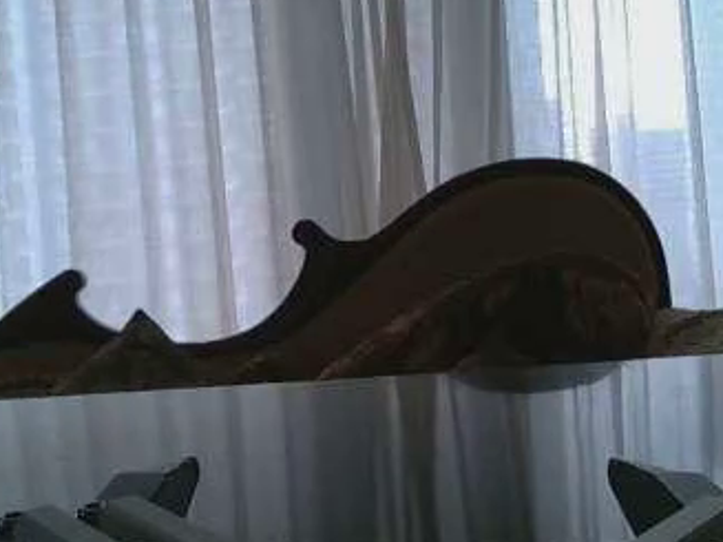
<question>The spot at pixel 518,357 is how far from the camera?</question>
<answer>161 centimeters</answer>
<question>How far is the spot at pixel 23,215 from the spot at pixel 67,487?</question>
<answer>229 centimeters</answer>
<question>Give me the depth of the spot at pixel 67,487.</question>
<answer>44 centimeters</answer>
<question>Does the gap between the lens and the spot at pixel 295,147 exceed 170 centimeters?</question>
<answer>yes</answer>
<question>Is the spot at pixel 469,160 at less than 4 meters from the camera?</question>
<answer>yes</answer>
